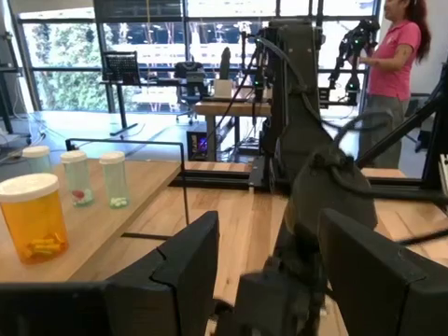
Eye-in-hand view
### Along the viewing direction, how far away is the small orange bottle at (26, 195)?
Roughly 9.1 in.

